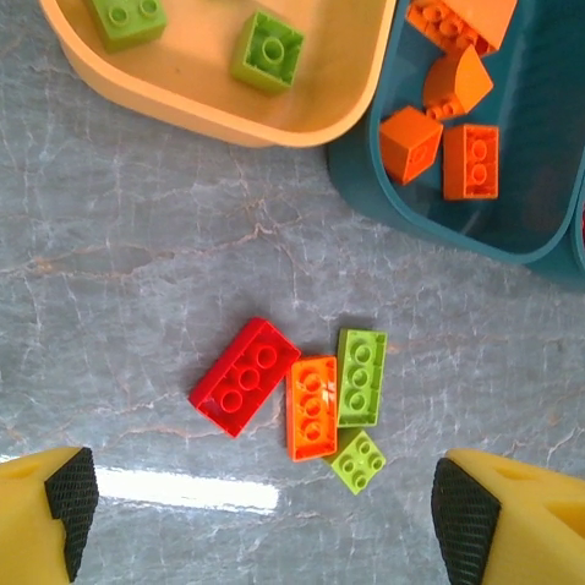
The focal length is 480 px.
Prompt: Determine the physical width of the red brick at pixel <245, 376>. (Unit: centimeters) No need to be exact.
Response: 4 cm.

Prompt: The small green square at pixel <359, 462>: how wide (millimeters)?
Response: 32 mm.

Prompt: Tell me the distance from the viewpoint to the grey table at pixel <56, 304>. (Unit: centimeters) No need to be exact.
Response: 25 cm.

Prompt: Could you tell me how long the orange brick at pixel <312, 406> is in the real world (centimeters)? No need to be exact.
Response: 6 cm.

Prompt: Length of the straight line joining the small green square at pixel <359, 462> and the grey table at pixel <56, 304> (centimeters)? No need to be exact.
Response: 21 cm.

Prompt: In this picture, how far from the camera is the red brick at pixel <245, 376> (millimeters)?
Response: 281 mm.

